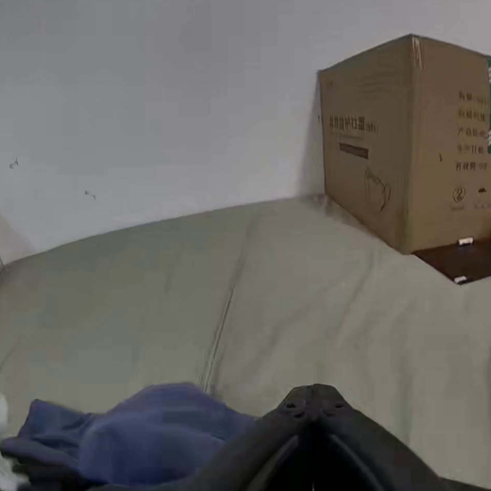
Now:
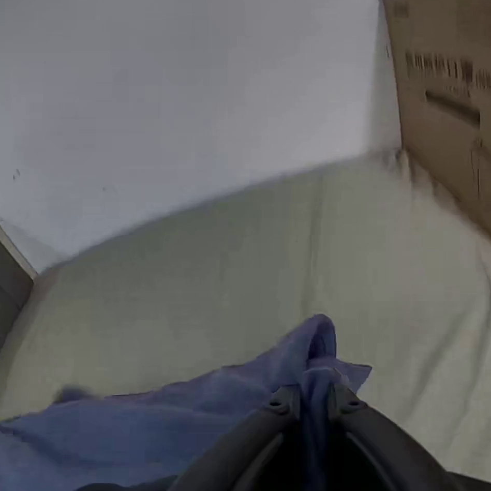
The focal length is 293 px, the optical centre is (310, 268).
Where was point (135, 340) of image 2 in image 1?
[100, 290]
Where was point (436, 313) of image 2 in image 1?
[329, 267]
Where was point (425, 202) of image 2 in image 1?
[333, 219]
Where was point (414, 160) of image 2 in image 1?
[332, 200]
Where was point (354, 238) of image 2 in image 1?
[277, 235]
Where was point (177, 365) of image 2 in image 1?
[134, 299]
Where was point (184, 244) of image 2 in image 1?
[147, 241]
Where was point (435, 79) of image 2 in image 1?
[345, 133]
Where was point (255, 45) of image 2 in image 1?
[224, 103]
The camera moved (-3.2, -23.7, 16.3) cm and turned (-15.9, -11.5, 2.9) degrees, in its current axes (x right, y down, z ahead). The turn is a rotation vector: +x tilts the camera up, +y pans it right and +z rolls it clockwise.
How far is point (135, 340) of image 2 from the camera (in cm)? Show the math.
In image 1: (100, 290)
Lens distortion: too large to triangulate
Estimated depth ≈ 49.3 cm
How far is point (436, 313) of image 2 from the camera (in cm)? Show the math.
In image 1: (329, 267)
Lens distortion: too large to triangulate
Estimated depth ≈ 40.2 cm
